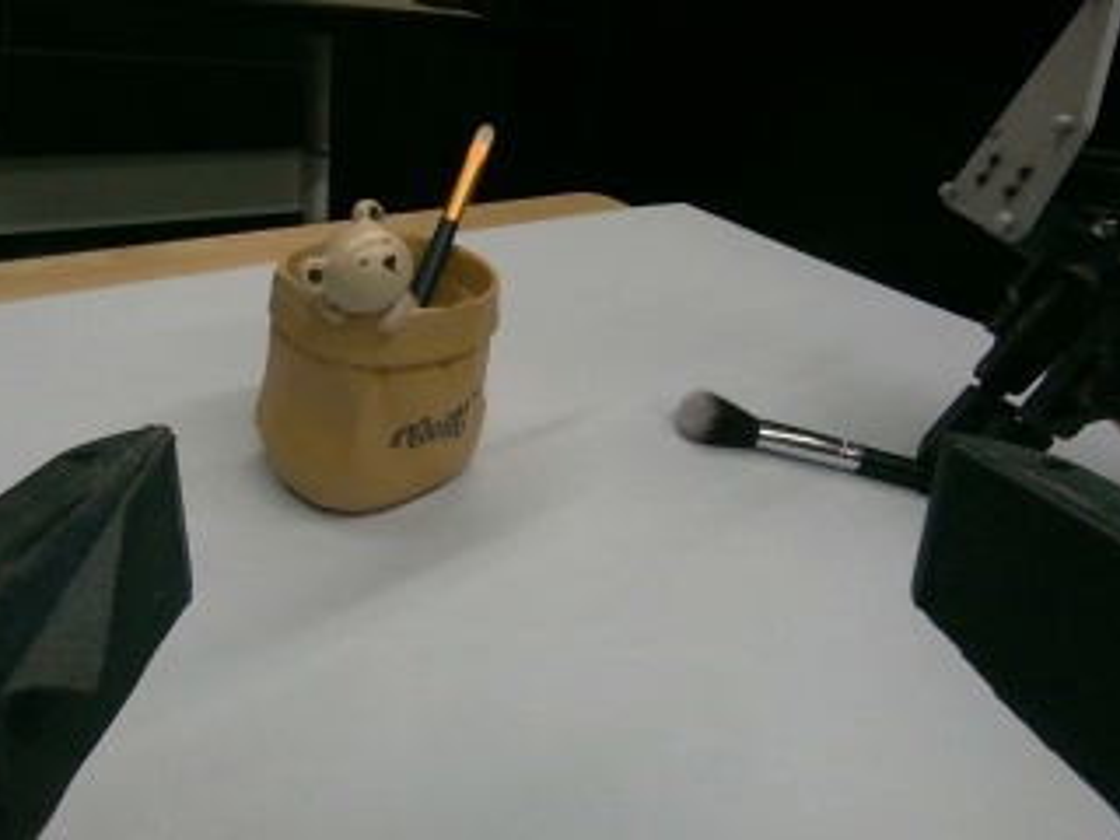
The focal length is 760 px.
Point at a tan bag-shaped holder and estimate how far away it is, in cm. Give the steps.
Pixel: (369, 411)
Opposite edges: (269, 363), (481, 388)
Apparent size = sqrt((481 - 269)^2 + (388 - 363)^2) = 213 px
Physical size: about 7.3 cm
Depth = focal length * physical size / apparent size = 760 * 7.3 / 213 = 26.0 cm
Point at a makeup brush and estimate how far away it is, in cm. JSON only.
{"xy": [715, 425], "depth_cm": 33.6}
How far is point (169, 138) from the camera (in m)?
1.593
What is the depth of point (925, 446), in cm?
33.7
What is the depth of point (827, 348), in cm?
45.4
